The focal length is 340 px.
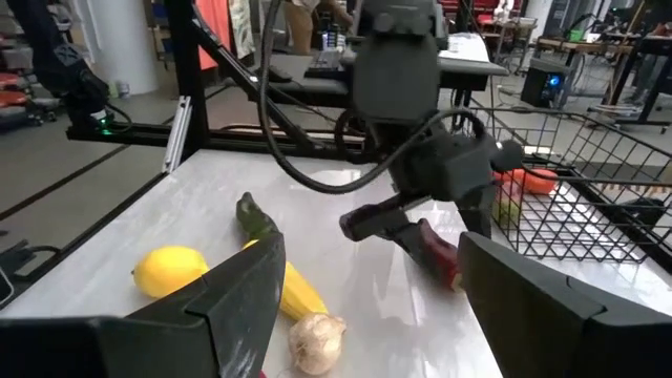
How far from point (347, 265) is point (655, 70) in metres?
5.201

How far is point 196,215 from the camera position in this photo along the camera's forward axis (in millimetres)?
482

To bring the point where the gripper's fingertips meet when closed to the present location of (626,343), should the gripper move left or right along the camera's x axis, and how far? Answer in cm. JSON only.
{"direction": "right", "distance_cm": 3.2}

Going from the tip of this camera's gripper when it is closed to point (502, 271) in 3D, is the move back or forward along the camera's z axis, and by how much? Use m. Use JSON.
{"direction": "back", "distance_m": 0.029}

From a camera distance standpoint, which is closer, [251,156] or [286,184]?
[286,184]

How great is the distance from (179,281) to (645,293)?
1.656 ft

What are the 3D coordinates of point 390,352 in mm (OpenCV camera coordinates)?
(45, 145, 302)

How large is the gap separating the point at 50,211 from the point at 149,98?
2374 millimetres

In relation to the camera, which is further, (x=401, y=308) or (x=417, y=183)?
(x=401, y=308)

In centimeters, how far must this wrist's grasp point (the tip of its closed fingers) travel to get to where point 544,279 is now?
5.0

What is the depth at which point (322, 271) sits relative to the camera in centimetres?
39.3

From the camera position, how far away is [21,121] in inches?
119.74

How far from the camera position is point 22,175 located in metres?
2.271

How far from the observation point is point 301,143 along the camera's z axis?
0.668 m

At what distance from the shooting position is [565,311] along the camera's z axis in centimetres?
6.1

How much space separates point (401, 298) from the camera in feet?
1.182

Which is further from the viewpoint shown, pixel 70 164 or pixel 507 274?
pixel 70 164

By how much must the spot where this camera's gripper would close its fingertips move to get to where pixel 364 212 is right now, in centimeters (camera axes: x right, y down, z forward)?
(1.1, 0.1, 19.1)

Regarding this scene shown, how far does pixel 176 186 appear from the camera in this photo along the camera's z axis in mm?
553

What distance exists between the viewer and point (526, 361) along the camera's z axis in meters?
0.073

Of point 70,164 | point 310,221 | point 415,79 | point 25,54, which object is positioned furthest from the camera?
point 25,54

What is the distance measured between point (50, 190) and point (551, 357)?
2.660 metres

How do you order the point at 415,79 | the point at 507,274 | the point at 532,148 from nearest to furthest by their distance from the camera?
the point at 507,274 → the point at 415,79 → the point at 532,148

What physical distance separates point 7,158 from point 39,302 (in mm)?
3101

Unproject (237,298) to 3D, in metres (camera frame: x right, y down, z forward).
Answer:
(-0.021, 0.023, 0.071)

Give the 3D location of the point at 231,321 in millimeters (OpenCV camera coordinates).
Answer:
(-22, 26, 68)

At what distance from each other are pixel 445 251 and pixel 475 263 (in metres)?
0.299
